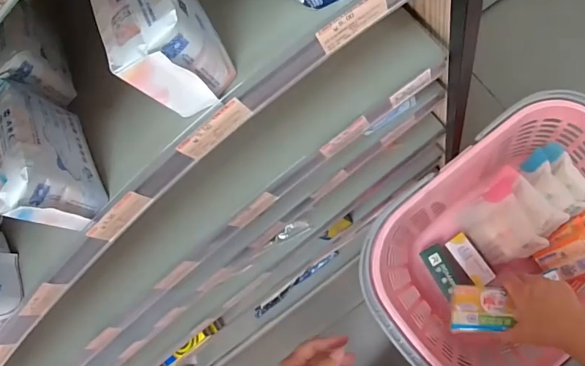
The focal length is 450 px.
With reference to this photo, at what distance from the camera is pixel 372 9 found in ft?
0.967

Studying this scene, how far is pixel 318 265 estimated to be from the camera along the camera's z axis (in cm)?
113.1

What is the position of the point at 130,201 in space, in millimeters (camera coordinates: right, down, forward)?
(-124, 14, 325)

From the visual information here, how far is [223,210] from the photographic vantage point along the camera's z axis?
0.463 meters

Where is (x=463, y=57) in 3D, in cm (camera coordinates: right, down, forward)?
(16.9, -12.9, 42.1)

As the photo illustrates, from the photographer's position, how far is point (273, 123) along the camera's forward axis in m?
0.434

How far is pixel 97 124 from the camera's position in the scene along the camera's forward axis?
360 millimetres

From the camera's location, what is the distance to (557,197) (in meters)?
0.628

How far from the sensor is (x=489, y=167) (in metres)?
0.683

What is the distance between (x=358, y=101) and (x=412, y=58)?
0.240 feet

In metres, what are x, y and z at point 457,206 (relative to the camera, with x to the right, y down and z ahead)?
(0.279, 0.041, 0.731)

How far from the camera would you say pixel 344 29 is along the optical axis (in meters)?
0.298

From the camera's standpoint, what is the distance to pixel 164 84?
0.268 metres
